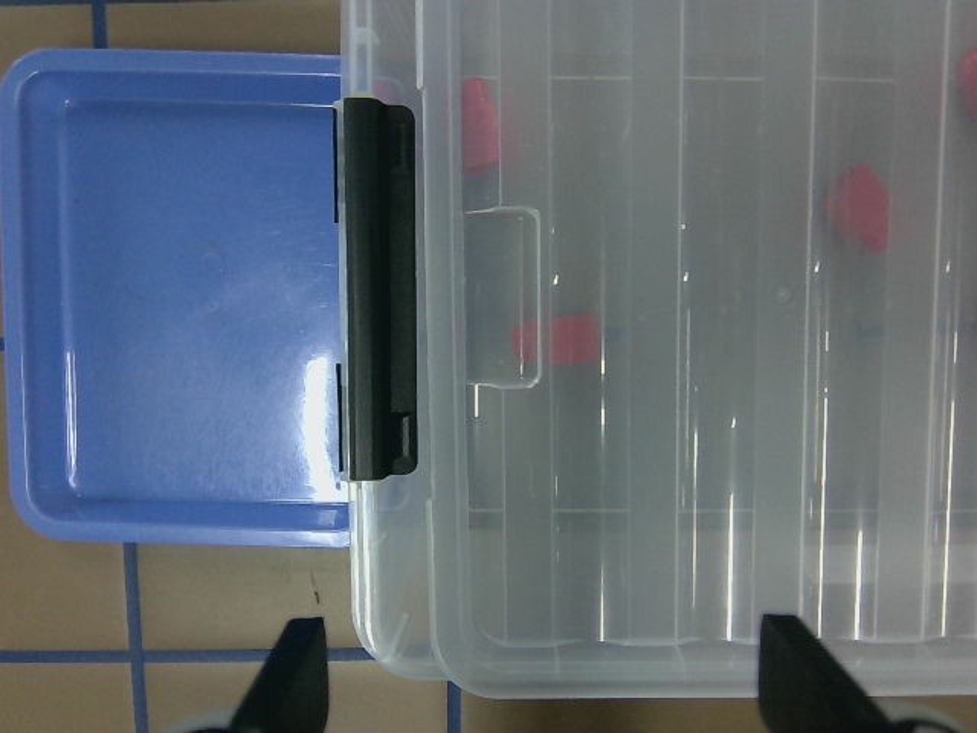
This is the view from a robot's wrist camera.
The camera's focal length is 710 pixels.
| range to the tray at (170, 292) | 50.3 cm. |
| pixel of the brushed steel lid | No brushed steel lid visible. |
